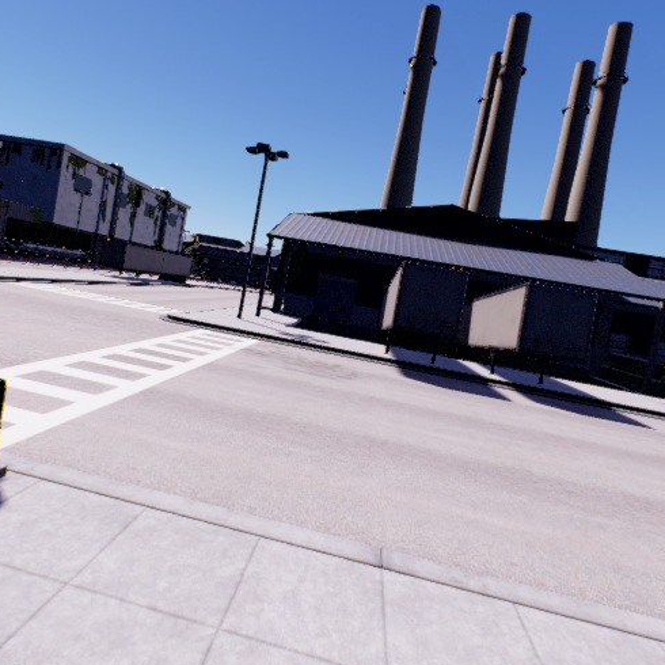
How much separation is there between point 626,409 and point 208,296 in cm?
3515

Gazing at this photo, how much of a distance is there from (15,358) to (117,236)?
71.7 metres

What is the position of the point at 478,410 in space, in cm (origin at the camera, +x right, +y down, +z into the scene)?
(448, 238, 1398)

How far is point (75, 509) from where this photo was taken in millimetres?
4348

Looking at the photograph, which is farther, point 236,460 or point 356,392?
point 356,392

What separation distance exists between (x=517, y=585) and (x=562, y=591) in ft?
3.36

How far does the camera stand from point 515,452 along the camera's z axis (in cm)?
1029

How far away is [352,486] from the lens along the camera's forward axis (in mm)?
6821

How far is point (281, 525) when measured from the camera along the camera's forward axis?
15.8 feet

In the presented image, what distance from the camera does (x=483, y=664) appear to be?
3.60m

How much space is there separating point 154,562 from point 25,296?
20949 millimetres

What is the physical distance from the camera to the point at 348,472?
23.9ft

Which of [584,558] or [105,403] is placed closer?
[584,558]

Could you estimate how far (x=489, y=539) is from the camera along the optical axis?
6.11 meters

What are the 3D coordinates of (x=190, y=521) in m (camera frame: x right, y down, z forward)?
(-1.49, 1.95, 4.57)

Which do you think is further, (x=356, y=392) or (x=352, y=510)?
(x=356, y=392)

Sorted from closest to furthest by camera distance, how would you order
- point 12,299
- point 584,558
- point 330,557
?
1. point 330,557
2. point 584,558
3. point 12,299

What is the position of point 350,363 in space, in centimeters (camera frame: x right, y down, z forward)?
(72, 124, 1845)

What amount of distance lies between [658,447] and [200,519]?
1438cm

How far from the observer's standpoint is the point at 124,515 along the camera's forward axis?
14.6 ft

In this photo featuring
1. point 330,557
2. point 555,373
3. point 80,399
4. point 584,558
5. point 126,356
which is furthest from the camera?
point 555,373

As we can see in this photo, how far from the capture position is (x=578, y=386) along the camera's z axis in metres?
23.2

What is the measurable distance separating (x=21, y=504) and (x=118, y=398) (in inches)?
177
